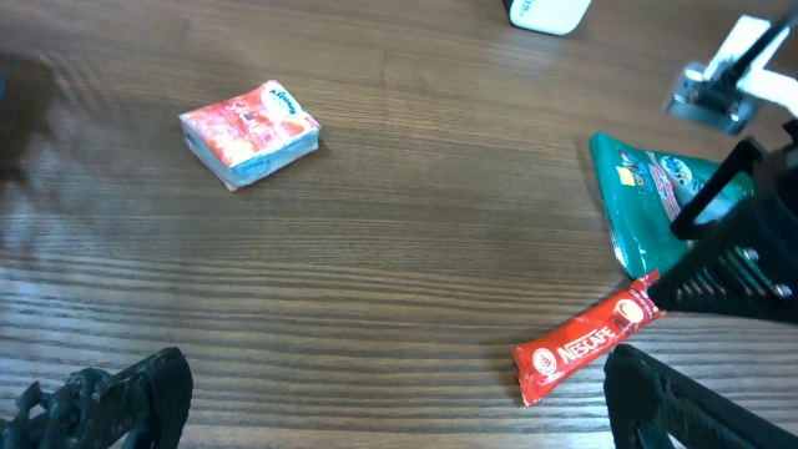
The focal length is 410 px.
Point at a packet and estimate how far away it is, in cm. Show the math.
Pixel: (552, 356)
Endpoints: (578, 315), (600, 354)
Size in pixels = √((600 - 578)² + (354 - 315)²) = 45 px
True size ≈ 2.7 cm
Depth = focal length · true size / size in pixels = 410 · 2.7 / 45 = 24.6 cm
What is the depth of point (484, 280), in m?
0.28
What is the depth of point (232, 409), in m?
0.20
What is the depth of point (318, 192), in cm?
27.6
